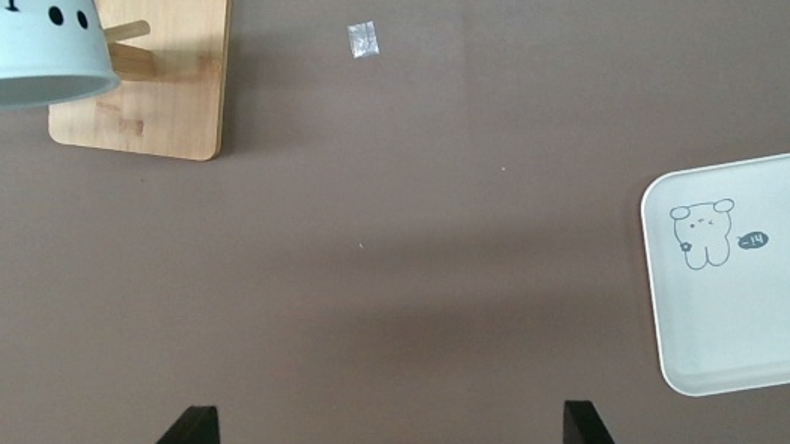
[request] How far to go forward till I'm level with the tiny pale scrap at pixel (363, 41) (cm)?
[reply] 38.3 cm.
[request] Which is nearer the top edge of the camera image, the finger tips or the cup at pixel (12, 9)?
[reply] The cup at pixel (12, 9).
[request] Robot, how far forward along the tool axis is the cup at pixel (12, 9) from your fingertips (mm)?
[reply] 111 mm.
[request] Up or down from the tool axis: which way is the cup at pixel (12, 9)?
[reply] Up.
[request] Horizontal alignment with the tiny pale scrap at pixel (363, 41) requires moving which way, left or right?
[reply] Left.
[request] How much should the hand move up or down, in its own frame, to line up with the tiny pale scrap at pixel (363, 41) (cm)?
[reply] 17.0 cm up.
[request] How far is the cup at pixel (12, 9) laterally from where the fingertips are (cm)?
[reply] 18.1 cm to the left.
